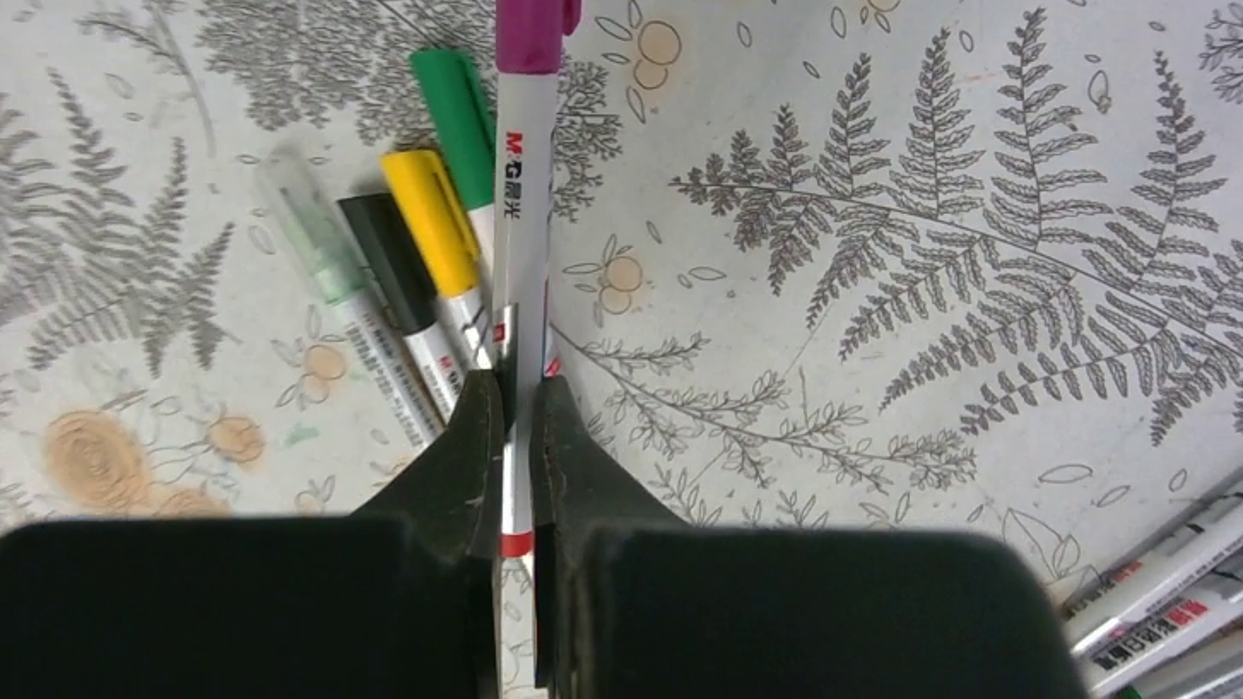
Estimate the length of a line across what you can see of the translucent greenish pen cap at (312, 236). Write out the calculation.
True size: about 4.4 cm
Endpoints: (268, 158), (347, 296)
Apparent size = sqrt((347 - 268)^2 + (296 - 158)^2) = 159 px
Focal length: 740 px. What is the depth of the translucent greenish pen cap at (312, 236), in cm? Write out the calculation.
Distance = focal length * true size / apparent size = 740 * 4.4 / 159 = 20.5 cm
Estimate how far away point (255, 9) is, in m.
0.20
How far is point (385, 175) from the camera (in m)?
0.20
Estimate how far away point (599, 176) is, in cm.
19.5
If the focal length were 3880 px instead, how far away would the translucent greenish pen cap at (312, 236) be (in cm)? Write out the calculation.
Distance = focal length * true size / apparent size = 3880 * 4.4 / 159 = 107.4 cm
